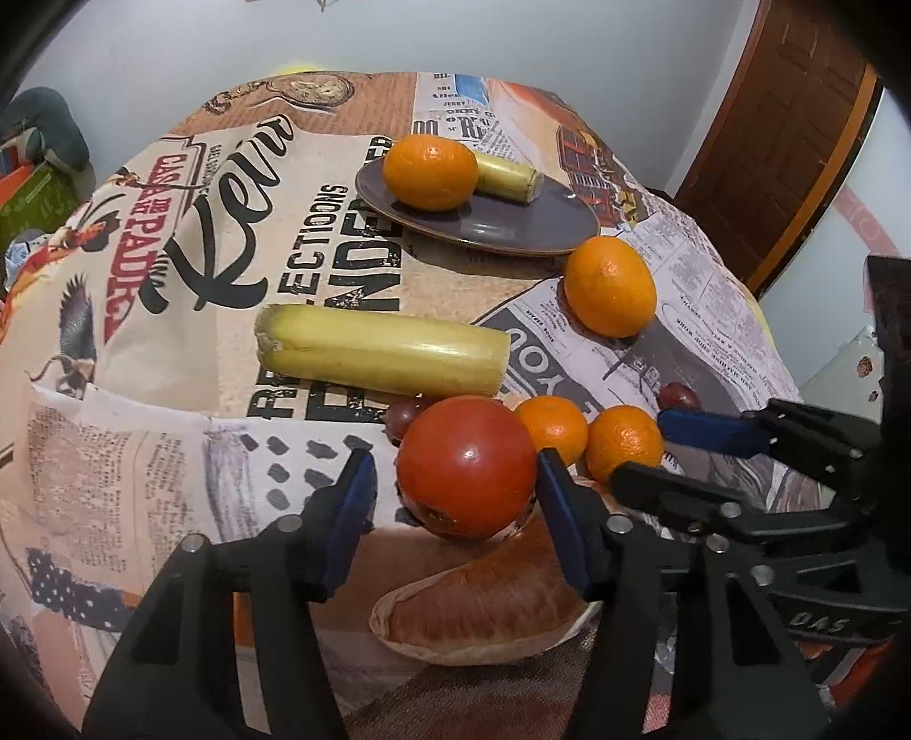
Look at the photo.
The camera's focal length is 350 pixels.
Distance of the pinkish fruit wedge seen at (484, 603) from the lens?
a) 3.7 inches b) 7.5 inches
a
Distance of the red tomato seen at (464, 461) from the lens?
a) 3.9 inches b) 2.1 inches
a
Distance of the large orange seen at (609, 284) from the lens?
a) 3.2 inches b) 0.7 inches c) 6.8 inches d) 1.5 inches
c
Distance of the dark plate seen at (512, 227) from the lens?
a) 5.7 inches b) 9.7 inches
b
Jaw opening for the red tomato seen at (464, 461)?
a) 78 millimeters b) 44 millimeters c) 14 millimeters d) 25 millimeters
b
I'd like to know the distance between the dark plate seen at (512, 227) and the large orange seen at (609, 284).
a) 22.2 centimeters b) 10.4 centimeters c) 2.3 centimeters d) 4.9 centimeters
b
